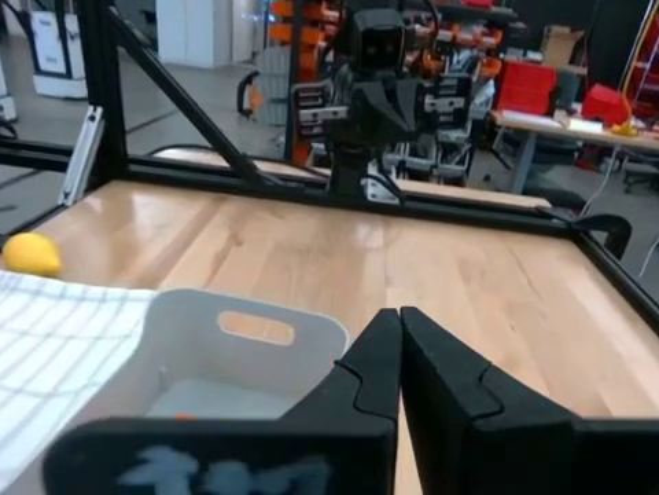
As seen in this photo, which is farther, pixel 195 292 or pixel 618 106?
pixel 618 106

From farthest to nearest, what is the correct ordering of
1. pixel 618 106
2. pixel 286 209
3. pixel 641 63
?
pixel 641 63
pixel 618 106
pixel 286 209

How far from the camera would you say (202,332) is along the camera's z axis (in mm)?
328

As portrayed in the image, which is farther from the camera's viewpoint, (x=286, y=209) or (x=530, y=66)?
(x=530, y=66)

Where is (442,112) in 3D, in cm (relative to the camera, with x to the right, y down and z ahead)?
(12.1, -14.4, 46.4)

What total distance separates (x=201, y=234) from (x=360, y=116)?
263mm

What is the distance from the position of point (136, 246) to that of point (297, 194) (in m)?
0.251

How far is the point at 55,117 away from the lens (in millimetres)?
3326

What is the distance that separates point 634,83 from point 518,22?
7.490 feet

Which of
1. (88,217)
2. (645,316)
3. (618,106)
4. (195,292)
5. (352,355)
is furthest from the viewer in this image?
(618,106)

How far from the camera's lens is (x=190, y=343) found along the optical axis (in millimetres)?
330

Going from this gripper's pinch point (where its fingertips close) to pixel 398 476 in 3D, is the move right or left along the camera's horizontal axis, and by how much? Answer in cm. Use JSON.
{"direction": "right", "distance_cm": 3.0}

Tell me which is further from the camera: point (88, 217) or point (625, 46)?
point (625, 46)

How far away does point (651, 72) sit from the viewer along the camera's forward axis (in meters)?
3.488

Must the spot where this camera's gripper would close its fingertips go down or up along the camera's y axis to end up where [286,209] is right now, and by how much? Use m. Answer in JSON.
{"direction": "up", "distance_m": 0.075}

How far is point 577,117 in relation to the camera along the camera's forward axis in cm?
229.4

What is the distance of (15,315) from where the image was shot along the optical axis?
0.380 m

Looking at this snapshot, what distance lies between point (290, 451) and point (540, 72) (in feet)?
8.359

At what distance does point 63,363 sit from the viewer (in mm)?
339

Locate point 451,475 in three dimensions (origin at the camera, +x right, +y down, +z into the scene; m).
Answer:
(0.018, 0.034, 0.064)

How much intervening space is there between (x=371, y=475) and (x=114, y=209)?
64.3cm

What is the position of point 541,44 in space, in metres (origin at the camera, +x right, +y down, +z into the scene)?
(1.760, -1.679, 3.557)

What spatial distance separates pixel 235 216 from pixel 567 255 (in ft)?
1.594

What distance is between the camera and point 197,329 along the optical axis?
1.072ft

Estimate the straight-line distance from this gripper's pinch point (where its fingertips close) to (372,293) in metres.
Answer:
0.380

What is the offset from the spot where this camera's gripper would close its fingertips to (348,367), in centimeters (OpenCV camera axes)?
(-1.4, 0.1, -3.6)

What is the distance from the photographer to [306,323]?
0.308m
